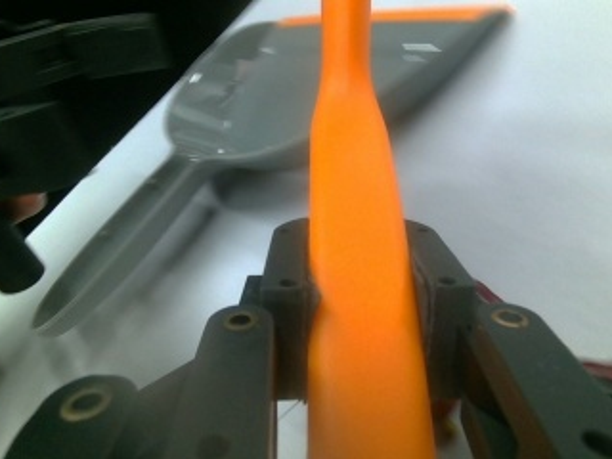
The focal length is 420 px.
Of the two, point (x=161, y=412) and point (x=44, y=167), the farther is point (x=44, y=167).
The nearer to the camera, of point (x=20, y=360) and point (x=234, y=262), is point (x=234, y=262).
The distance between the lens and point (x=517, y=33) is 7.5in.
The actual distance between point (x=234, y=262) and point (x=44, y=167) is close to 4.0in.
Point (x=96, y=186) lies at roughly 13.0in from the camera.
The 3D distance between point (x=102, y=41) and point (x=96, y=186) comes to 6.9in.
